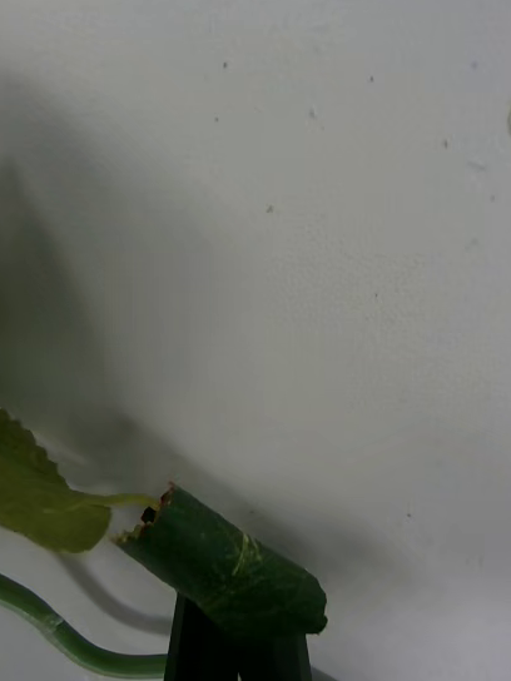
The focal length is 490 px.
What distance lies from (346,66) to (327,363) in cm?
4.6

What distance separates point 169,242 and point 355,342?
3.5 centimetres

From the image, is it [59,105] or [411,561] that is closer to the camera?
[59,105]

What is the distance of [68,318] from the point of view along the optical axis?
8.5 centimetres

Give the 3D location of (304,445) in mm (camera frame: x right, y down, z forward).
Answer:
(9, 19, 90)

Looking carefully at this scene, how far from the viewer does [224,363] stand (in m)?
0.086

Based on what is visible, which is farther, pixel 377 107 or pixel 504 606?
pixel 504 606

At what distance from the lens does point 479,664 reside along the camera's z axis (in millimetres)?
105

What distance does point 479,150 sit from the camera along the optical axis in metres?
0.073

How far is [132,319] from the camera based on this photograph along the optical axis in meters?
0.084

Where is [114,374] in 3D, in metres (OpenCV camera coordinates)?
(-0.025, 0.006, 0.088)

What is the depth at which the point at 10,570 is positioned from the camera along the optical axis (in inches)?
4.00

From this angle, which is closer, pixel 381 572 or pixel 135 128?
pixel 135 128

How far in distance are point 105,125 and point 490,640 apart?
0.122 meters

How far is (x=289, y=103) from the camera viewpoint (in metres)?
0.072

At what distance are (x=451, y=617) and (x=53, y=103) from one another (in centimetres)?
12.1

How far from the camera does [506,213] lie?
7.5 centimetres

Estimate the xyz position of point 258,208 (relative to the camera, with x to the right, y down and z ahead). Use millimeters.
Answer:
(0, -21, 77)

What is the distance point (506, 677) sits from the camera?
0.347 ft

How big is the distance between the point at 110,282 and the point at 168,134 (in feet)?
0.085

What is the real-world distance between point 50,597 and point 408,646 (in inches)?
3.02
